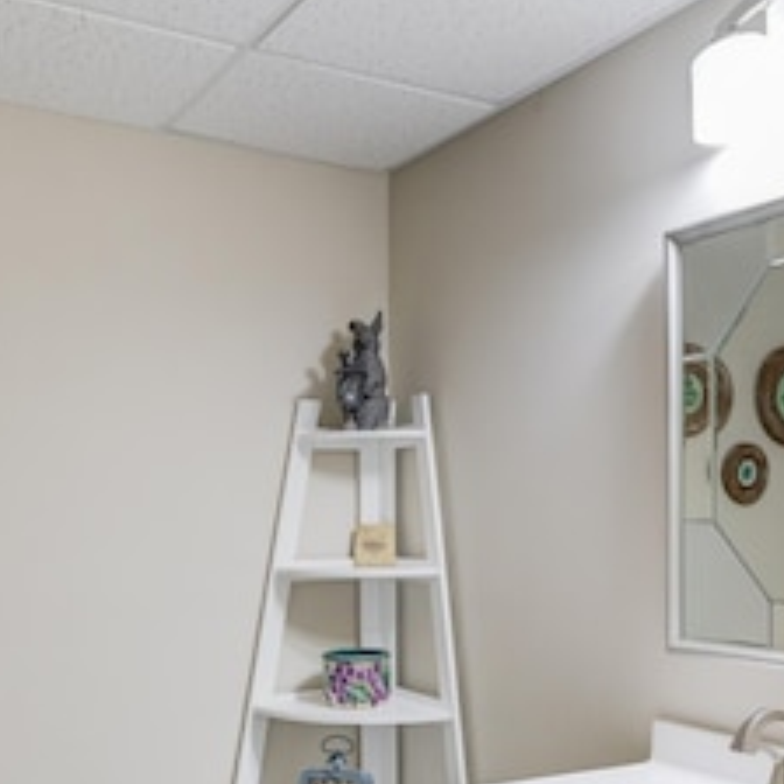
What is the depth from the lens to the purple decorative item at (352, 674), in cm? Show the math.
Edge pixels: (322, 677), (392, 677)
Actual span parallel to the image plane: about 16.5 cm
Apparent span = 392 - 322 = 70 px
Focal length: about 1060 px
Depth = focal length * actual span / apparent span = 1060 * 16.5 / 70 = 249.9 cm
